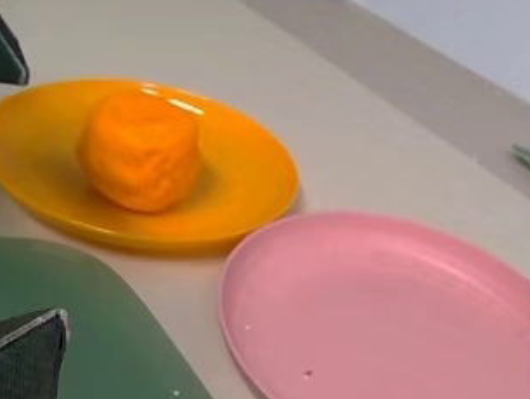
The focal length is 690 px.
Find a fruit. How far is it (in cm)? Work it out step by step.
Position in the image: (139, 143)
Edge pixels: (87, 128), (197, 175)
Span in the image = sqrt((197 - 87)^2 + (175 - 128)^2) = 120 px
Actual span: about 6.9 cm
Depth = focal length * actual span / span in the image = 690 * 6.9 / 120 = 39.7 cm
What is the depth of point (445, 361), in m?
0.350
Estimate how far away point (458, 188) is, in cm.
52.3
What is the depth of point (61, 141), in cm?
44.1
